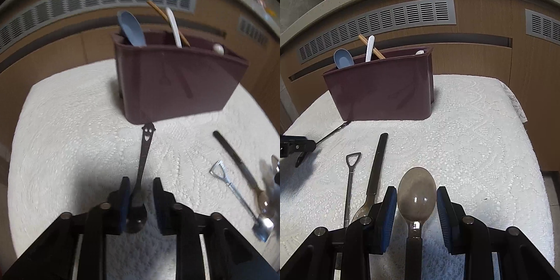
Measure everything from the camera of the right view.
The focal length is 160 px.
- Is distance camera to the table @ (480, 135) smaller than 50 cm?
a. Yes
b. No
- a.
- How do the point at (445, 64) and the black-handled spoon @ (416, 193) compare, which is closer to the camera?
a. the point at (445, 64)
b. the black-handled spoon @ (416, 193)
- b.
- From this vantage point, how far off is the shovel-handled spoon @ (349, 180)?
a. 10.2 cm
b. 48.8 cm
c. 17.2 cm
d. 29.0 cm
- c.
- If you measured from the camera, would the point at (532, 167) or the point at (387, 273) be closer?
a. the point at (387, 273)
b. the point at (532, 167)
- a.
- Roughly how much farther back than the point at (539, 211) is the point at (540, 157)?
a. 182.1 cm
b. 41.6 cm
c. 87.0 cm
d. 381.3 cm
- b.
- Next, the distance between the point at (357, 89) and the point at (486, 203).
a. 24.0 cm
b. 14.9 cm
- a.
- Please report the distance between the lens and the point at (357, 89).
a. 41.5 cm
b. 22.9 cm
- b.
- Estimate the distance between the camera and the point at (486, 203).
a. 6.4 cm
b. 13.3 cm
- b.
